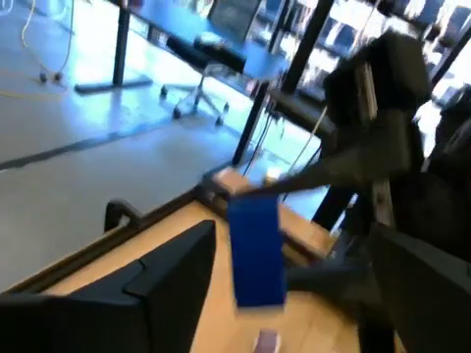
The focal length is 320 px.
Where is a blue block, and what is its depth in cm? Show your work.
Position in the image: (253, 211)
Edge pixels: (253, 197), (261, 306)
Span in pixels = sqrt((261 - 253)^2 + (306 - 197)^2) = 109 px
True span: about 3.3 cm
Distance = focal length * true span / span in pixels = 320 * 3.3 / 109 = 9.7 cm
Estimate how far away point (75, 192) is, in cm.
172.3
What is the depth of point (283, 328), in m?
0.523
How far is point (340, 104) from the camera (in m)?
0.200
